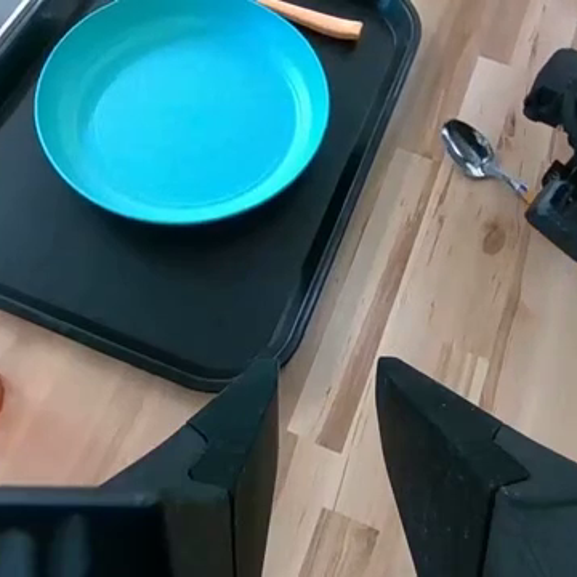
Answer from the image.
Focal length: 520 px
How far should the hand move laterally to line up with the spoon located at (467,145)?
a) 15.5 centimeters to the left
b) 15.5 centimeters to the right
b)
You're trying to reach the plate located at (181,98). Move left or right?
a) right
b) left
b)
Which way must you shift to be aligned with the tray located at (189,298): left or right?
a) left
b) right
a)
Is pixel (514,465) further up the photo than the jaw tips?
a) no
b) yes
a)
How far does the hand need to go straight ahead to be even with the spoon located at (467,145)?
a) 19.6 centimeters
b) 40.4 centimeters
b)
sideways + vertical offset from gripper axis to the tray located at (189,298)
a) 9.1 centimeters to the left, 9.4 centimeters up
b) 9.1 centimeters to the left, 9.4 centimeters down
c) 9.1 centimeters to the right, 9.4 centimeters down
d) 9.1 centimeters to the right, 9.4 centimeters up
b)
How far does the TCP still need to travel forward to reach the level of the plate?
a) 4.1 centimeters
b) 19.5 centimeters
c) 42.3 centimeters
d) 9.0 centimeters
c)
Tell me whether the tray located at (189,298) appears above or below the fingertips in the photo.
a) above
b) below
a)
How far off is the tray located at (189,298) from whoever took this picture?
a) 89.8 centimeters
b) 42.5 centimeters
b)
